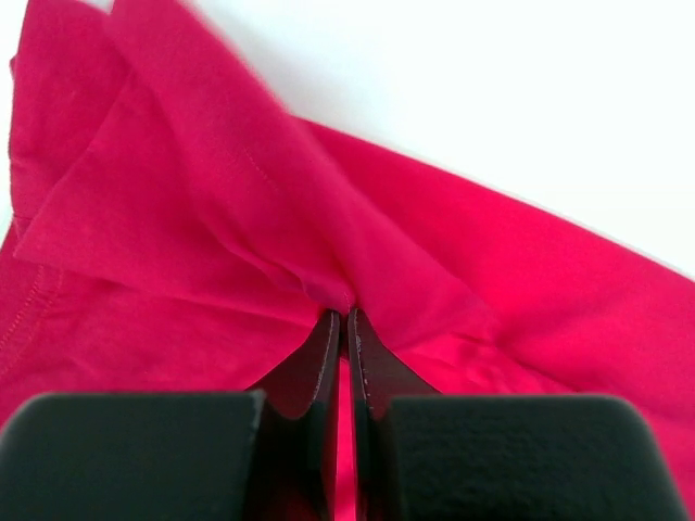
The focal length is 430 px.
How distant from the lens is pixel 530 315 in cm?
21.4

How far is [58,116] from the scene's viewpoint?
6.83 inches

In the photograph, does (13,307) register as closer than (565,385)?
Yes

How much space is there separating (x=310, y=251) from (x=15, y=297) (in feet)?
0.444

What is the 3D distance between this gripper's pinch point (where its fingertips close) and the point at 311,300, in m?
0.041

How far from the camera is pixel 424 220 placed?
0.675 ft

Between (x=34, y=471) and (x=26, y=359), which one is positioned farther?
(x=26, y=359)

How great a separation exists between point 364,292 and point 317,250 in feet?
0.089

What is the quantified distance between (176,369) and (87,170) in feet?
0.320

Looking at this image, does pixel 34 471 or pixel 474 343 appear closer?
pixel 34 471

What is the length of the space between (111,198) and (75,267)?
33mm

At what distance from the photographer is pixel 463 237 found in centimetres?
20.9

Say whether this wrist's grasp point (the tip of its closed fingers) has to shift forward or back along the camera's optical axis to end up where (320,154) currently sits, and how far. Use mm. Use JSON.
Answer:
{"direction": "forward", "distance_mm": 35}

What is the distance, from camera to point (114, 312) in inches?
7.73

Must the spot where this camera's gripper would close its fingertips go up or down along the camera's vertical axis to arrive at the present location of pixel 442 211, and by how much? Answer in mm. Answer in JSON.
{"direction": "up", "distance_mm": 44}

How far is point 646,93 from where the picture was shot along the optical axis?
216 millimetres

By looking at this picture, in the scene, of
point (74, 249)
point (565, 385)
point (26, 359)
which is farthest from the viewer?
point (565, 385)

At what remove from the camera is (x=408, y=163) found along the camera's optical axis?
202mm

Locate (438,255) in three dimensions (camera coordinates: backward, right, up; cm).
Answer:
(-20.8, 4.3, 0.6)

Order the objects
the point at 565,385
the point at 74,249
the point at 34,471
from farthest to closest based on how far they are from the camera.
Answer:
the point at 565,385 > the point at 74,249 > the point at 34,471

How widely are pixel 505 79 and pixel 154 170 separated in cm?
17.0

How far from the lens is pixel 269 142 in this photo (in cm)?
17.5

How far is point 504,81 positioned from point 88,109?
0.189 m

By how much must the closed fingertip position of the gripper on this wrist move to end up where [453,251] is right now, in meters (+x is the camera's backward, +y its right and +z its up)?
(-0.059, 0.052, 0.025)

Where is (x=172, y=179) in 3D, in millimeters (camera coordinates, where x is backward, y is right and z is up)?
(-185, -78, 38)

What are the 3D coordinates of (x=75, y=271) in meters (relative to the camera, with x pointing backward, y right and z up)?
(-0.180, -0.117, -0.002)

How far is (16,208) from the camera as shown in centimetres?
17.1
